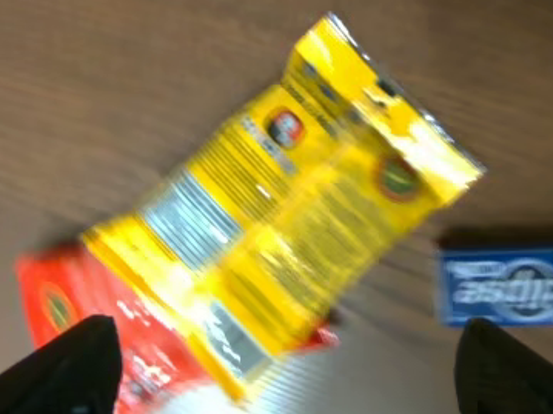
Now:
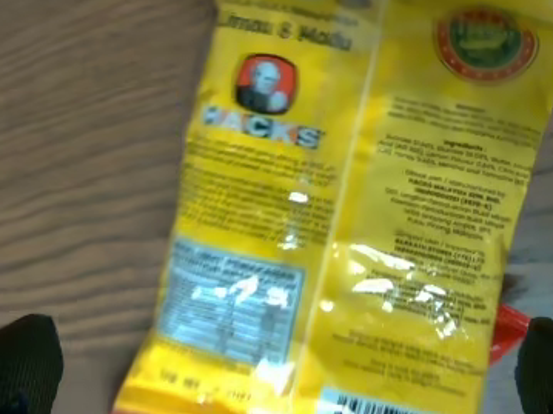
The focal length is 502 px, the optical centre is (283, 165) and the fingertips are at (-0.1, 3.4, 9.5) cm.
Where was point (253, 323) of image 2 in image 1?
[197, 241]
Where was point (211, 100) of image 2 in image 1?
[250, 115]
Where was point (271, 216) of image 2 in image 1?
[244, 192]
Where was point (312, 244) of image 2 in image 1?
[256, 220]
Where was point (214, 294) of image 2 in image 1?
[187, 213]
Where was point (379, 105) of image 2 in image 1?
[332, 174]
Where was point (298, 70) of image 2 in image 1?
[305, 131]
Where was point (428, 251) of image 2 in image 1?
[309, 258]
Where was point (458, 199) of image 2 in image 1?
[338, 241]
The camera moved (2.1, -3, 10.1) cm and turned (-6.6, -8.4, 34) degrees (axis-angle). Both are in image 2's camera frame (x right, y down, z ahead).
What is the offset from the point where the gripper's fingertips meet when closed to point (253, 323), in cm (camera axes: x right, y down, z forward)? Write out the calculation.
In image 1: (197, 241)
Lens distortion: small
With the camera's turn undone = (197, 241) rotated by (6.6, 8.4, -34) degrees = (307, 199)
Shift in y = 199 - 323 = -124 px
Pixels from centre = 199 - 165 = 34 px
Depth = (focal length * move down - pixels from centre * move ahead) / shift = (502 * (-3) - 34 * 10.1) / (-124) = (-1506 - 343.4) / (-124) = -1849.4 / (-124) = 14.9 cm
Right of the camera = (x - centre x) * depth / focal length = (253 - 283) * 14.9 / 502 = -0.9 cm
Down from the camera = (y - centre y) * depth / focal length = (323 - 165) * 14.9 / 502 = 4.7 cm
Offset = (right, down, depth) - fingertips = (-0.9, 4.7, 14.9) - (-0.1, 3.4, 9.5) = (-0.8, 1.3, 5.4) cm
Is that point where the fingertips would close? no
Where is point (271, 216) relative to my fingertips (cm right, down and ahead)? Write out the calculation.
In image 1: (244, 192)
Lens distortion: small
With the camera's turn undone = (244, 192) rotated by (6.6, 8.4, -34) degrees = (319, 133)
Shift in y = 133 - 216 = -83 px
Pixels from centre = 133 - 165 = -32 px
Depth = (focal length * move down - pixels from centre * move ahead) / shift = (502 * (-3) - (-32) * 10.1) / (-83) = (-1506 - (-323.2)) / (-83) = -1182.8 / (-83) = 14.3 cm
Right of the camera = (x - centre x) * depth / focal length = (271 - 283) * 14.3 / 502 = -0.3 cm
Down from the camera = (y - centre y) * depth / focal length = (216 - 165) * 14.3 / 502 = 1.5 cm
Offset = (right, down, depth) - fingertips = (-0.3, 1.5, 14.3) - (-0.1, 3.4, 9.5) = (-0.2, -1.9, 4.8) cm
Is that point where the fingertips would close? no
